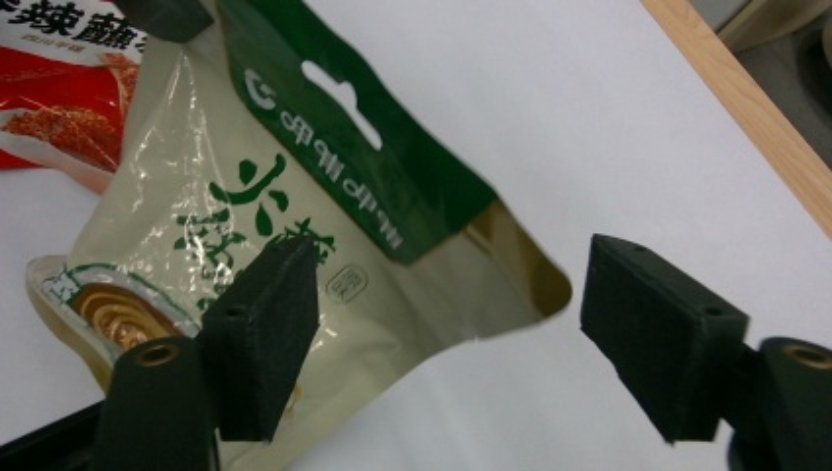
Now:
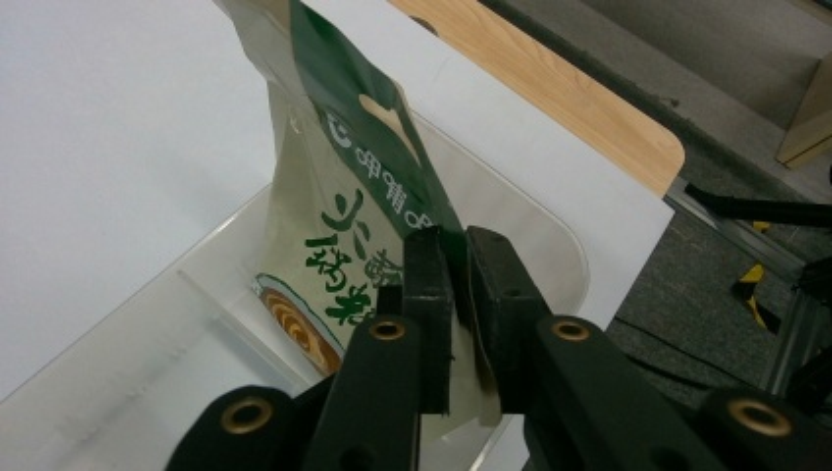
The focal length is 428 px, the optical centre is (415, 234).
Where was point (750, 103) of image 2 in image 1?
out of view
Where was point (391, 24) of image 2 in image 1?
out of view
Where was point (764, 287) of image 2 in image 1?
out of view
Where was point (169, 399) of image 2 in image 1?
out of view
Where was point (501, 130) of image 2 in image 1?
out of view
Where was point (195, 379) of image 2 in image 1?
out of view
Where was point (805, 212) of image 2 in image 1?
out of view
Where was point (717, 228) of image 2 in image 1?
out of view
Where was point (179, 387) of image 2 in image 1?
out of view
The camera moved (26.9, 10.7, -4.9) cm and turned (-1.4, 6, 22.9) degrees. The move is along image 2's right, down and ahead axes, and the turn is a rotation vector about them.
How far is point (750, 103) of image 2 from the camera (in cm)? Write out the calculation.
In image 1: out of view, so can't triangulate
Estimated depth ≈ 130.1 cm
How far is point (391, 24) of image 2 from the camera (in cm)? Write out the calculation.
In image 1: out of view, so can't triangulate
Estimated depth ≈ 34.2 cm
